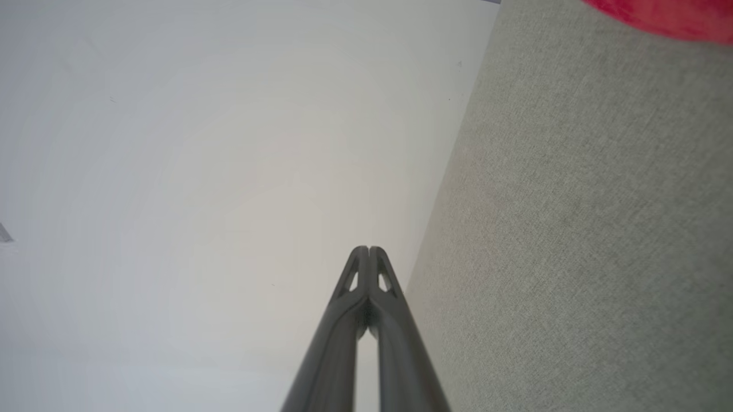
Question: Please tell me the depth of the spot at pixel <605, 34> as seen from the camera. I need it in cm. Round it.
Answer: 15 cm

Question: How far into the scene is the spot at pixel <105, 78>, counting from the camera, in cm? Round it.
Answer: 43 cm

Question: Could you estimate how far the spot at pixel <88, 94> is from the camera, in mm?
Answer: 433 mm

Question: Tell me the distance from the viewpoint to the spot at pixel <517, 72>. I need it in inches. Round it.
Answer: 9 in

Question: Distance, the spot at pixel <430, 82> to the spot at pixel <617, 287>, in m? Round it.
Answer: 0.47 m

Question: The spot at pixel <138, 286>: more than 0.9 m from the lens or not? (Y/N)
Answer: N

